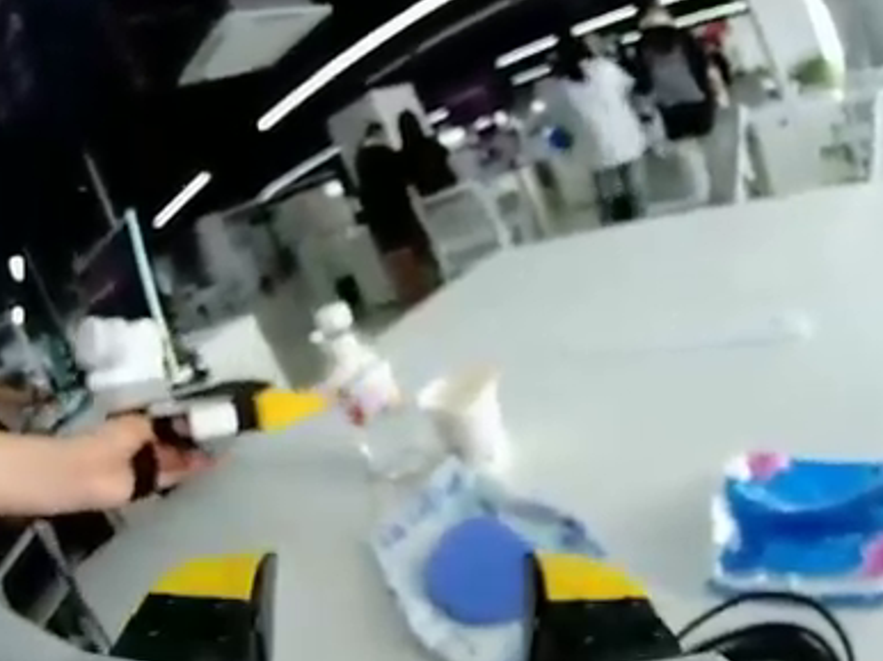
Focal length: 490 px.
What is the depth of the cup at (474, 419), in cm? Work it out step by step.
Physical size ≈ 5.8 cm
Opposite edges: (435, 426), (503, 415)
Size in the image = √((503 - 435)² + (426 - 415)²) = 69 px
Distance = focal length · physical size / size in the image = 490 · 5.8 / 69 = 41.2 cm
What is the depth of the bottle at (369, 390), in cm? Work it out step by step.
Physical size ≈ 5.6 cm
Opposite edges: (342, 405), (395, 377)
Size in the image = √((395 - 342)² + (405 - 377)²) = 60 px
Distance = focal length · physical size / size in the image = 490 · 5.6 / 60 = 45.7 cm
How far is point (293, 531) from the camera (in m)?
0.447
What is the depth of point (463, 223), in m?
2.864
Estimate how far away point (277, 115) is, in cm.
438.5
